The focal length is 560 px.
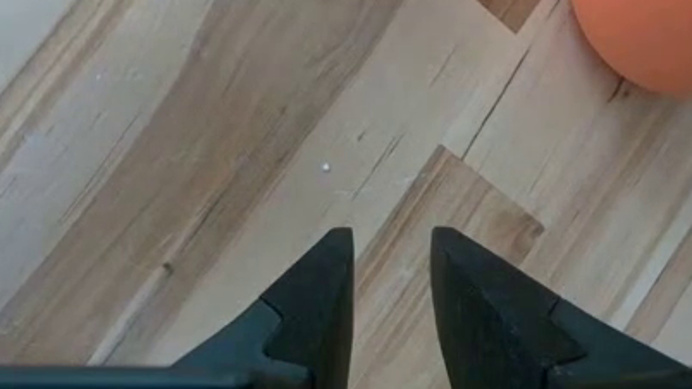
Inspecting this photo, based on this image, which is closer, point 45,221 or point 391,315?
point 45,221

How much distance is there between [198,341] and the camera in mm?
152

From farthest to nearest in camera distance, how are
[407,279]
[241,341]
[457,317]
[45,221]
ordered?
[407,279], [45,221], [457,317], [241,341]

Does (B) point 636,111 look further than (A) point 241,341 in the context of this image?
Yes

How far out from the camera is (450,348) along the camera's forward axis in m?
0.09

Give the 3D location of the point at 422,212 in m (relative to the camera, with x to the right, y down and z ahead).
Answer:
(0.022, 0.005, 0.162)

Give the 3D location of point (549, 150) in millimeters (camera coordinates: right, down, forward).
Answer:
(62, -13, 168)

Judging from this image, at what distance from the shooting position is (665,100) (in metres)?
0.17

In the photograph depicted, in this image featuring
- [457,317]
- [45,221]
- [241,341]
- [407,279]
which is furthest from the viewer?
[407,279]

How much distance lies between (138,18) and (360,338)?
105 millimetres

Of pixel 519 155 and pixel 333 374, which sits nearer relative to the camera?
pixel 333 374

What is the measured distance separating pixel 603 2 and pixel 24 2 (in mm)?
145

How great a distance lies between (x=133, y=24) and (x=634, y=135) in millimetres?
151

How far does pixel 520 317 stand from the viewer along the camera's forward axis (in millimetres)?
71

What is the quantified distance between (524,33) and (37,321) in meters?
0.15

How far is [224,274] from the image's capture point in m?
0.15

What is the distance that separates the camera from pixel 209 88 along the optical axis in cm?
14.5

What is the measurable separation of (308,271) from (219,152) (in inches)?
2.84

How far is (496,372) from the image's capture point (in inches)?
2.92

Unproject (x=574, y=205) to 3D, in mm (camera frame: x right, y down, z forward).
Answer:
(71, 3, 172)

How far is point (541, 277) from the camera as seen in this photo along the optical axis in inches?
6.81

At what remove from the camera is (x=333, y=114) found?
15.3 cm
